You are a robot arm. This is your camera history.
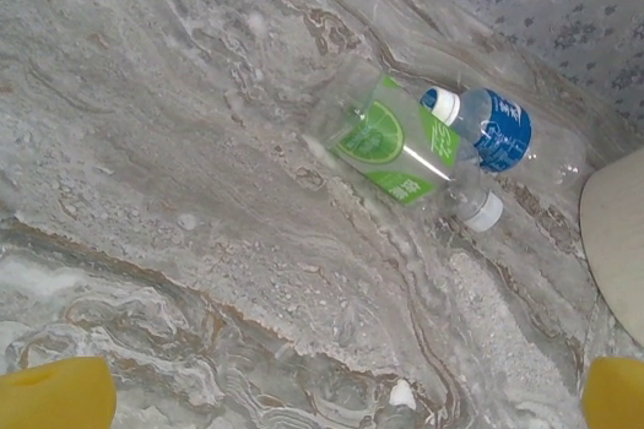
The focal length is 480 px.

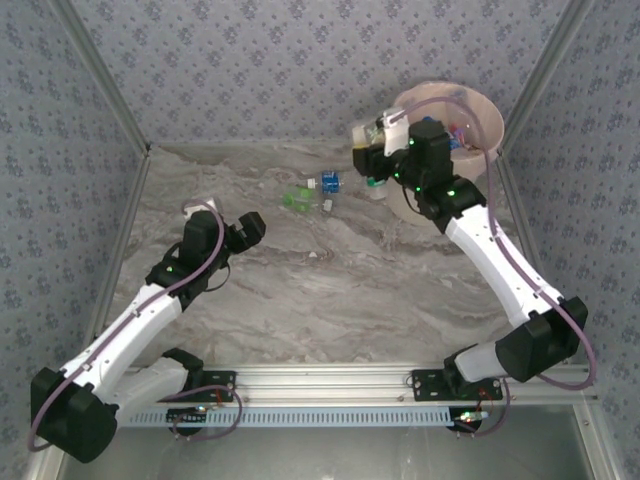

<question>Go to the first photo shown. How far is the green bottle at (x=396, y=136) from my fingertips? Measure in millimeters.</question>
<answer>approx. 243 mm</answer>
